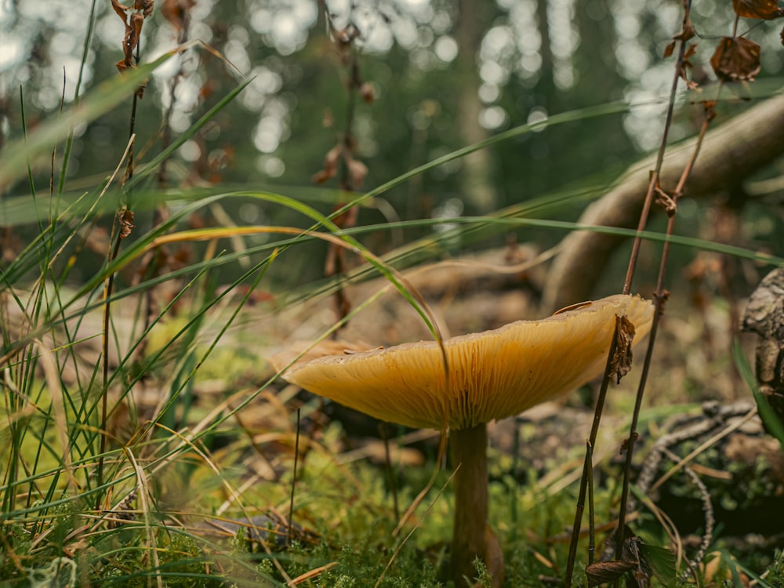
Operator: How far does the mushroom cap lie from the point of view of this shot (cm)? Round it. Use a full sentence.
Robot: The depth of the mushroom cap is 17 cm.
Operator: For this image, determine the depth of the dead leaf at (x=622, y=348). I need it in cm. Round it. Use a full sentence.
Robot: The camera sees the dead leaf at (x=622, y=348) at a depth of 16 cm.
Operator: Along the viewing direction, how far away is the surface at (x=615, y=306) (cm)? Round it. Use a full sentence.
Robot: The camera sees the surface at (x=615, y=306) at a depth of 16 cm.
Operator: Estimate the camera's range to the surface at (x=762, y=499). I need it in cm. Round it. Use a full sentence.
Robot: From where the picture was taken, the surface at (x=762, y=499) is about 23 cm away.
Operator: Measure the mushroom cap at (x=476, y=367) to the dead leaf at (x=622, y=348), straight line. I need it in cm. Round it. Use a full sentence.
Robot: The vector from the mushroom cap at (x=476, y=367) to the dead leaf at (x=622, y=348) has a length of 4 cm.
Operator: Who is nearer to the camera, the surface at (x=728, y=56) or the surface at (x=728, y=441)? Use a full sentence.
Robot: Comparing how far the surface at (x=728, y=56) and the surface at (x=728, y=441) are from the camera, the nearer is the surface at (x=728, y=56).
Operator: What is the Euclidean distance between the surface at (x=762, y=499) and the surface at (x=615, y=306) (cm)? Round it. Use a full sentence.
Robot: A string stretched from the surface at (x=762, y=499) to the surface at (x=615, y=306) would measure 12 cm.
